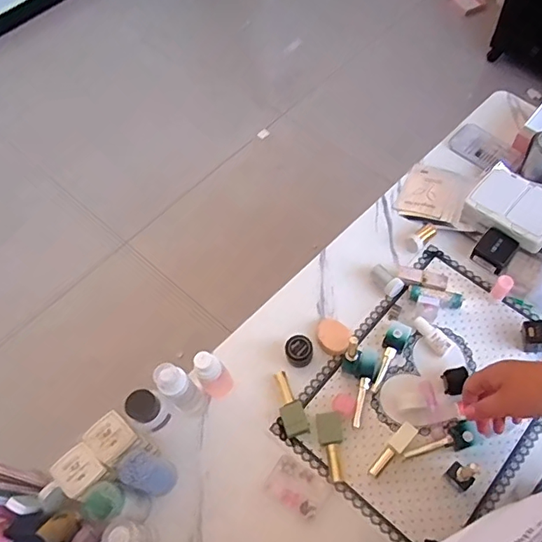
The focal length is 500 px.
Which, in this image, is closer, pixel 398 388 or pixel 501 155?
pixel 398 388

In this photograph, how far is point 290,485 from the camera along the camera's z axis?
64.1cm

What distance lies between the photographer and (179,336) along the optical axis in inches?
59.74

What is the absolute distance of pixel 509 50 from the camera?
198.4 centimetres

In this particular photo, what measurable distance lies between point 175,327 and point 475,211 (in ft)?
3.241

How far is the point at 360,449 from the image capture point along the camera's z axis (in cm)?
65.7

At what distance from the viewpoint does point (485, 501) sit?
23.82 inches

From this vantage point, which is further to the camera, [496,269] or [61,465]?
[496,269]

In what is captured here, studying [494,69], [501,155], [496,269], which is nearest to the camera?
[496,269]

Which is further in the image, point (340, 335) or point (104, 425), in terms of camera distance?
point (340, 335)

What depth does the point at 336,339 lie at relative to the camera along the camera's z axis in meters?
0.721

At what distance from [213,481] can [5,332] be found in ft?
6.224

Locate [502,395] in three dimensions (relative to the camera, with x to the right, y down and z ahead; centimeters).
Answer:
(25.4, 13.6, 52.3)

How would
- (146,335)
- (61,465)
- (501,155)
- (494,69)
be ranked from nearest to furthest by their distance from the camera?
(61,465) → (501,155) → (146,335) → (494,69)

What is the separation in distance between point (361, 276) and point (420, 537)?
370mm

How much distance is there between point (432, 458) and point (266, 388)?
0.242 m

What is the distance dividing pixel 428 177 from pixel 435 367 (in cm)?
34.0

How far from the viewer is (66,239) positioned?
2.307 metres

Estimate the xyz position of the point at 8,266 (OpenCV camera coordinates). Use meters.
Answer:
(-1.100, -0.016, 2.286)

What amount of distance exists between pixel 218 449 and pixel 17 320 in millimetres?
1898

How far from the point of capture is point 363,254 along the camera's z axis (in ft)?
2.667

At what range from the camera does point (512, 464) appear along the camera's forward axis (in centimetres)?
62.3

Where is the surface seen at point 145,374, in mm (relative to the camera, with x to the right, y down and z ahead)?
(-336, 287, 1426)
